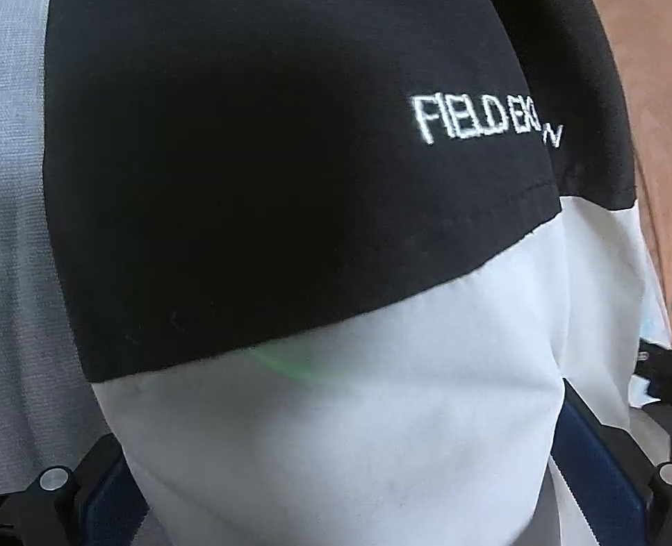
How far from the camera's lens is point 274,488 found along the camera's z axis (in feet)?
0.216

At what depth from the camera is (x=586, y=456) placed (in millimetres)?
86

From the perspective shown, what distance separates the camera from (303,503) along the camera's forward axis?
0.066m

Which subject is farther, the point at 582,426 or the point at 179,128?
the point at 582,426

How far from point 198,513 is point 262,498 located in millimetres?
16

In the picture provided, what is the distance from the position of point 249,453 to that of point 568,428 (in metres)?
0.082

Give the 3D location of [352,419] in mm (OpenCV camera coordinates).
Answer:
(3, 24, 68)

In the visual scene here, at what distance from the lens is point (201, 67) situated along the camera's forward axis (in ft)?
0.207

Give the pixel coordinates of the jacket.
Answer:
(297, 110)

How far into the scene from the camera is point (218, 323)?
6.5 centimetres

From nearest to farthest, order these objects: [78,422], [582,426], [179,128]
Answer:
[179,128]
[582,426]
[78,422]

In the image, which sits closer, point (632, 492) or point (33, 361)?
point (632, 492)

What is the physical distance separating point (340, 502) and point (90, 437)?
0.100 metres

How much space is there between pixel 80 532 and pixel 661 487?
0.119 m

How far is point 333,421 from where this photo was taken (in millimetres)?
67

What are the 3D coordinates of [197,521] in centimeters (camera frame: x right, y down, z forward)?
(-2.8, 4.8, 7.1)

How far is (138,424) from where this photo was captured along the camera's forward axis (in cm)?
6.9

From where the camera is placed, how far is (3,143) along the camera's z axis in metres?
0.107
